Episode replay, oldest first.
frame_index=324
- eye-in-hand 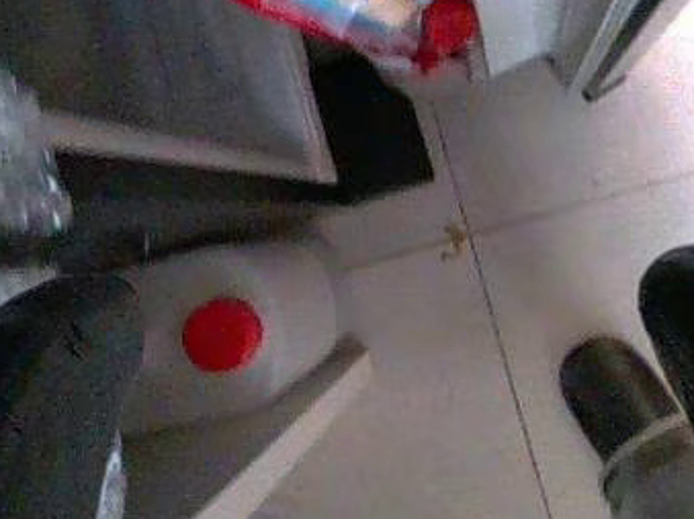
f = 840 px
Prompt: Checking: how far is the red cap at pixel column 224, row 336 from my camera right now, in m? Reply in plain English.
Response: Close to 0.500m.

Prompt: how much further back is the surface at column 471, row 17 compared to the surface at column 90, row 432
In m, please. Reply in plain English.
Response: Roughly 0.319m.

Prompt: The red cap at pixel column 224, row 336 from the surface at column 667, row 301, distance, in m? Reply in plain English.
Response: Looks like 0.416m.

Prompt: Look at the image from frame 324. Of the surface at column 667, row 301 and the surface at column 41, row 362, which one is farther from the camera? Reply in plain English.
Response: The surface at column 667, row 301, I'd say.

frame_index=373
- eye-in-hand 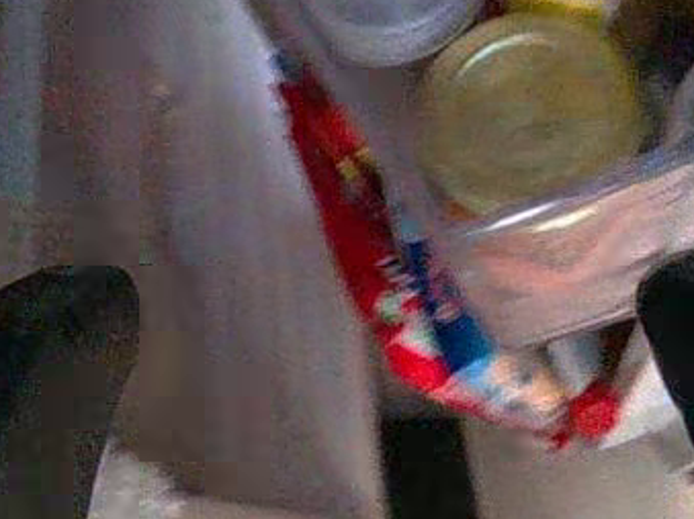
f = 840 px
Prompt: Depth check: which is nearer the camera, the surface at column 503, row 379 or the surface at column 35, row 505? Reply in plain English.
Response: The surface at column 35, row 505, I think.

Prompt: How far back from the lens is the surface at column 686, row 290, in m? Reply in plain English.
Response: Roughly 0.094m from the viewpoint.

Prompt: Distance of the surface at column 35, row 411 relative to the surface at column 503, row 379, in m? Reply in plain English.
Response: Somewhere around 0.426m.

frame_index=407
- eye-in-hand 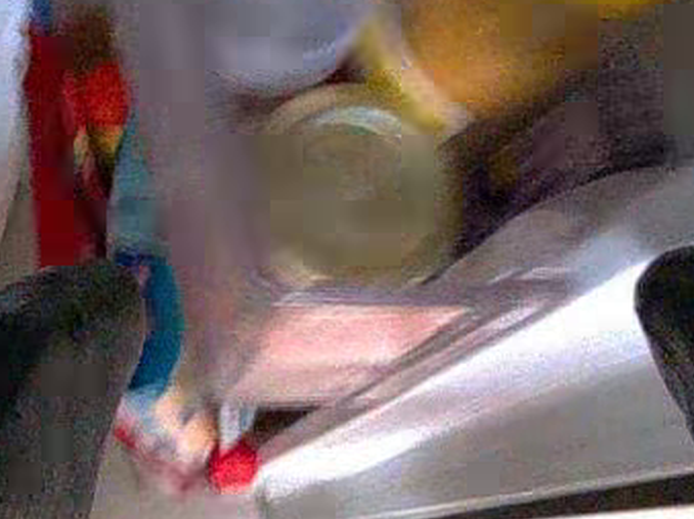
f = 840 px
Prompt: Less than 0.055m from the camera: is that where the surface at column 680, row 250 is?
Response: No.

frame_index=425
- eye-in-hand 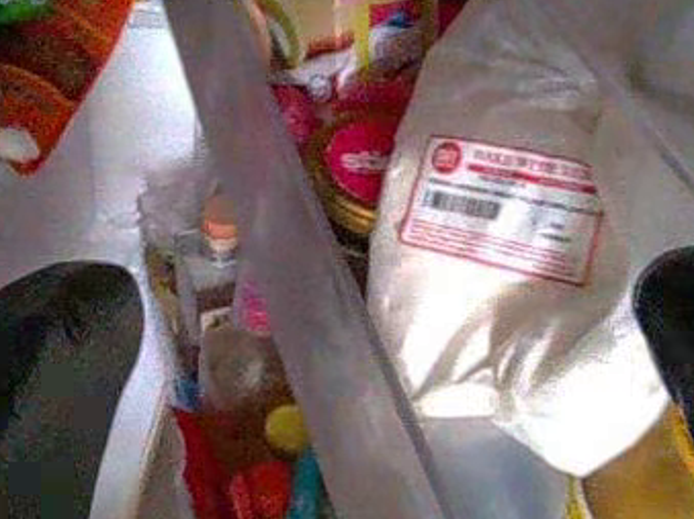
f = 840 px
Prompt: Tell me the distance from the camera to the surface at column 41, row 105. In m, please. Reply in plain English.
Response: I'd say 0.594m.

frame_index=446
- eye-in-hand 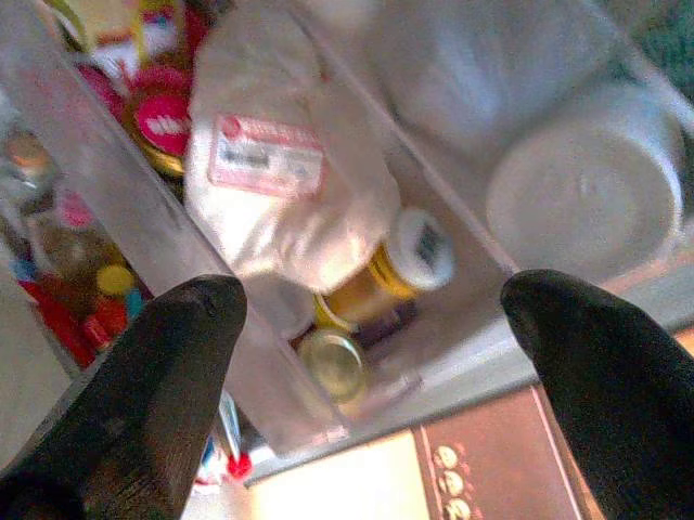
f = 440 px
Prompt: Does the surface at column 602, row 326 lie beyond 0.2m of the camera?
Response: No.

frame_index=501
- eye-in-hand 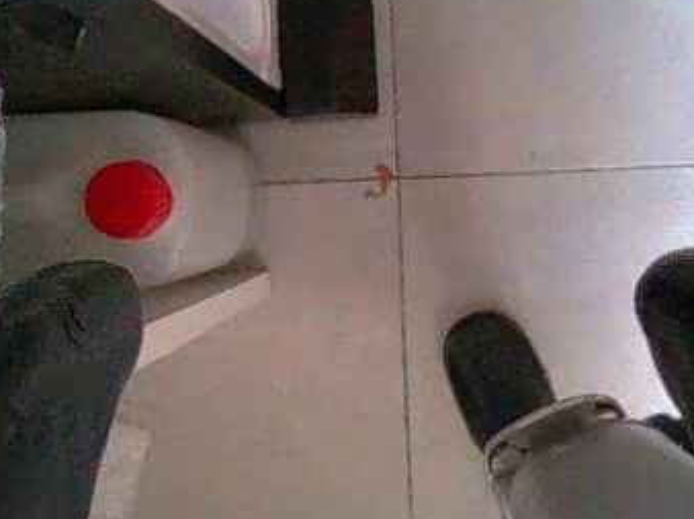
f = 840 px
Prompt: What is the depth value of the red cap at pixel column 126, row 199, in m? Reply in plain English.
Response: Approximately 0.458m.

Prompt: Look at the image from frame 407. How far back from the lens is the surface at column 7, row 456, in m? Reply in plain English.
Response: Around 0.065m.

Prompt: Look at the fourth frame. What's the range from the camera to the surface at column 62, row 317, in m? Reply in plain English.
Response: Depth: 0.080m.

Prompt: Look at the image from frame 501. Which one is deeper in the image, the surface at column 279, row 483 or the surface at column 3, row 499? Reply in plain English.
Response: The surface at column 279, row 483 is more distant.

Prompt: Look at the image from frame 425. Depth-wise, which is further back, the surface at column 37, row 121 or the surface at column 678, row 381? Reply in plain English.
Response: The surface at column 37, row 121 is the farther one.

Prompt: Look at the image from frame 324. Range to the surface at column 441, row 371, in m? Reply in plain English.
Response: The depth is 0.690m.

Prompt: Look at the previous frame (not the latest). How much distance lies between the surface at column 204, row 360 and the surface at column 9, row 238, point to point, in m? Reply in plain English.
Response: Roughly 0.532m.

